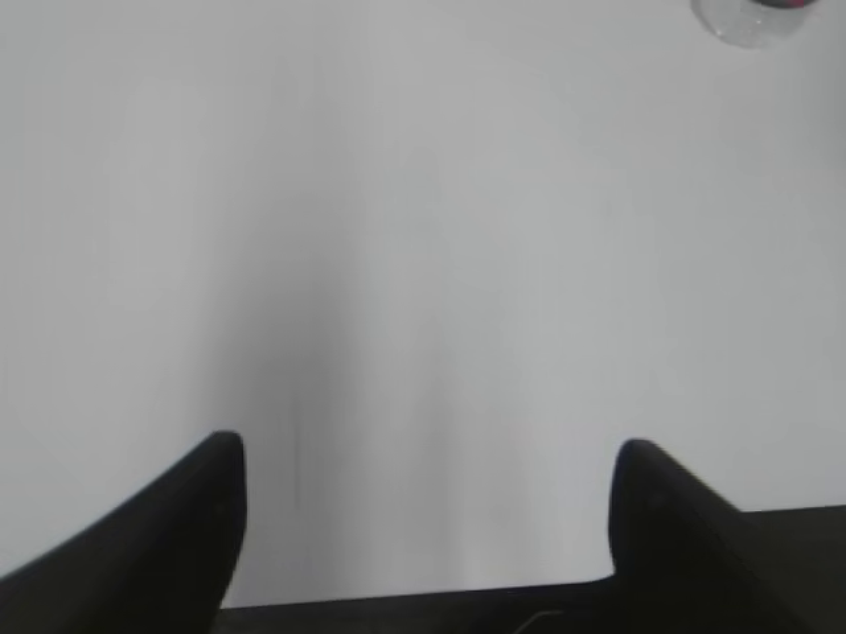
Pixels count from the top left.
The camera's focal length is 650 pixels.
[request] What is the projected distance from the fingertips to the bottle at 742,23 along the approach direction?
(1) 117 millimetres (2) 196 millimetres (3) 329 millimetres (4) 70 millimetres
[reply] 3
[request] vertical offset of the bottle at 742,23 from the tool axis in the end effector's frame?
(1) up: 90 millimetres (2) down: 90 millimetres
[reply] 1
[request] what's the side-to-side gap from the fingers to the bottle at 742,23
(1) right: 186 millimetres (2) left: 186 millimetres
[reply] 1
